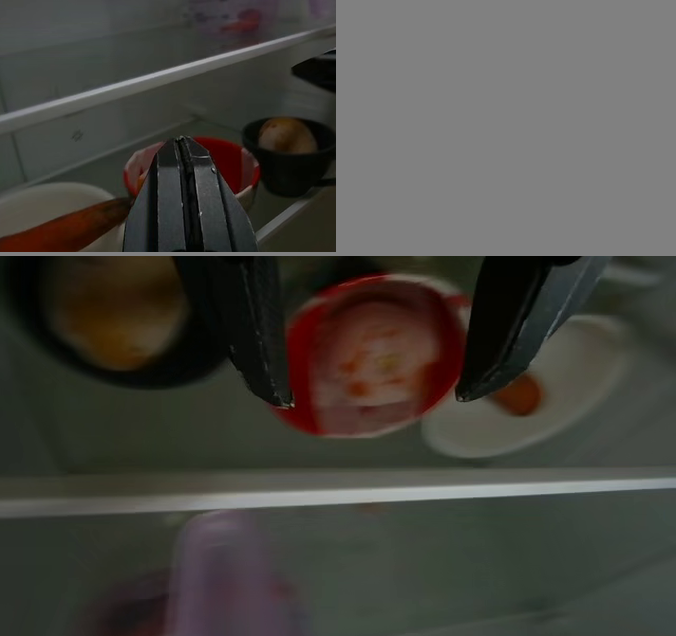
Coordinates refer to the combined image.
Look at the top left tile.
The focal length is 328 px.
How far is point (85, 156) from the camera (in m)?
0.485
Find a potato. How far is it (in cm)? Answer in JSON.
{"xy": [287, 134], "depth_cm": 35.7}
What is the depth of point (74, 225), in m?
0.256
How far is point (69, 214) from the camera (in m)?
0.266
